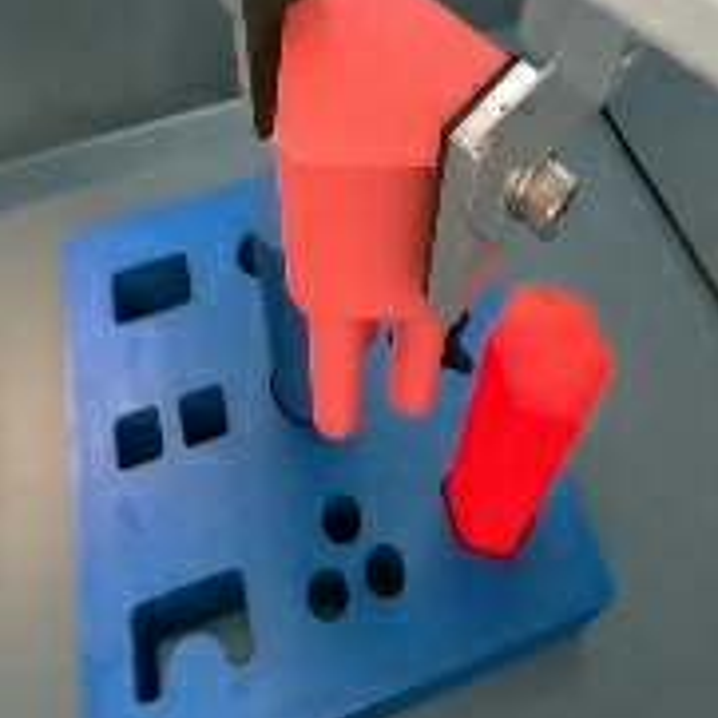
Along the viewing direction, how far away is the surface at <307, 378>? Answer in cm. About 28.1 cm
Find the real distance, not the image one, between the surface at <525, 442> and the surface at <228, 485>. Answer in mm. About 145 mm
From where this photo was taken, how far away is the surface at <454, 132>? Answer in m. About 0.106 m
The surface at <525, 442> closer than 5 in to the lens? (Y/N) N
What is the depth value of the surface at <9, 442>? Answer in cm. About 35.3 cm
